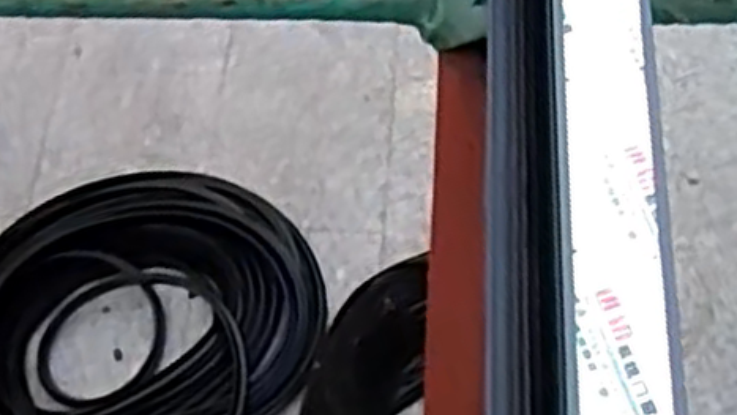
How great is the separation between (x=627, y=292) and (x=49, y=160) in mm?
1536

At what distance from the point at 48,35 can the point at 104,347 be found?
24.41 inches

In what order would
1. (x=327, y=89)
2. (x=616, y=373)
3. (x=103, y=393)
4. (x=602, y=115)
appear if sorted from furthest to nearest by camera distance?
(x=327, y=89), (x=103, y=393), (x=602, y=115), (x=616, y=373)

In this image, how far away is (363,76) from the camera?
71.95 inches

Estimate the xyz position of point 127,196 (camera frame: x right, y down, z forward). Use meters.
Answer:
(-0.396, -0.018, 1.687)

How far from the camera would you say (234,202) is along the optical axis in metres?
1.67

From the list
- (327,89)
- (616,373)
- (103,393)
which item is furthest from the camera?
(327,89)

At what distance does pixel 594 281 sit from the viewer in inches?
14.56

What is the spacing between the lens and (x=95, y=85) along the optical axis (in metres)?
1.84

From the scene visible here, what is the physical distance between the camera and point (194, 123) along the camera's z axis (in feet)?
5.90

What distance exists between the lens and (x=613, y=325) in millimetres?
362

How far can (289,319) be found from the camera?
159.5cm

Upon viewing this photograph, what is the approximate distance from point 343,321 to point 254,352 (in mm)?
152

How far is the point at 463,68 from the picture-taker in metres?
0.58

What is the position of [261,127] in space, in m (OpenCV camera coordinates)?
(-0.186, -0.140, 1.791)

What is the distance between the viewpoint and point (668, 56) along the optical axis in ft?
5.87

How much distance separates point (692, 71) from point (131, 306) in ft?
3.33

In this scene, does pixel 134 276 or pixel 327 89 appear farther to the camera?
pixel 327 89

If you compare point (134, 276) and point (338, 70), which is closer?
point (134, 276)

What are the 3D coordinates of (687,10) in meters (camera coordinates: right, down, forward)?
(0.168, -0.104, 0.551)

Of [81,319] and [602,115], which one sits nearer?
[602,115]

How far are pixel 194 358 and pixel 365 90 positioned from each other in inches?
22.40

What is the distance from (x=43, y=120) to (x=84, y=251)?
12.34 inches
